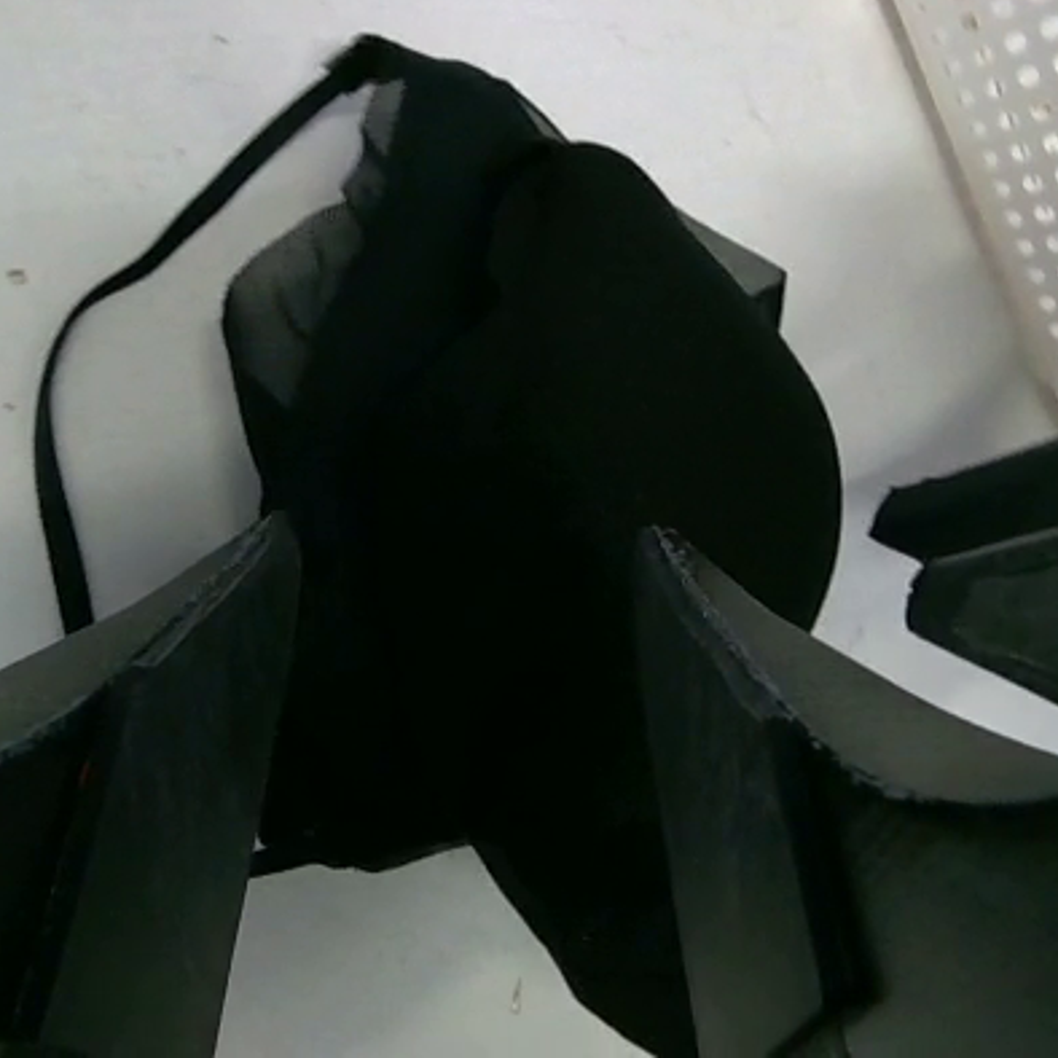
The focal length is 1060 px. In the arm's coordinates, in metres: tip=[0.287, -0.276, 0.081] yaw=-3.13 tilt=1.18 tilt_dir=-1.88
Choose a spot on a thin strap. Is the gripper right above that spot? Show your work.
Thin strap: pixel (366, 63)
Spot straight below the gripper: (315, 558)
Gap right in the image ≈ 0.016 m
Gap up in the image ≈ 0.109 m
Image right, in the arm's axes = (cos(yaw), sin(yaw)) = (cos(-3.13), sin(-3.13)) = (-1.000, -0.012)
Image up, in the arm's axes = (-sin(yaw), cos(yaw)) = (0.012, -1.000)
Move = gap right * image right + gap up * image up = 0.016 * (-1.000, -0.012) + 0.109 * (0.012, -1.000) = (-0.015, -0.109) m
New position = tip + move = (0.287, -0.276) + (-0.015, -0.109) = (0.272, -0.385) m
Length of the move = sqrt((-0.015)^2 + (-0.109)^2) = 0.110 m
Lined up (within 0.02 m)? 0.110 >= 0.02, so no
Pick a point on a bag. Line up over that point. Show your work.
Bag: pixel (503, 366)
Spot straight below the gripper: (315, 558)
Gap right in the image ≈ 0.029 m
Gap up in the image ≈ 0.036 m
Image right, in the arm's axes = (cos(yaw), sin(yaw)) = (cos(-3.13), sin(-3.13)) = (-1.000, -0.012)
Image up, in the arm's axes = (-sin(yaw), cos(yaw)) = (0.012, -1.000)
Move = gap right * image right + gap up * image up = 0.029 * (-1.000, -0.012) + 0.036 * (0.012, -1.000) = (-0.029, -0.036) m
New position = tip + move = (0.287, -0.276) + (-0.029, -0.036) = (0.258, -0.312) m
Length of the move = sqrt((-0.029)^2 + (-0.036)^2) = 0.046 m
Lined up before the move (within 0.02 m)? 0.046 >= 0.02, so no
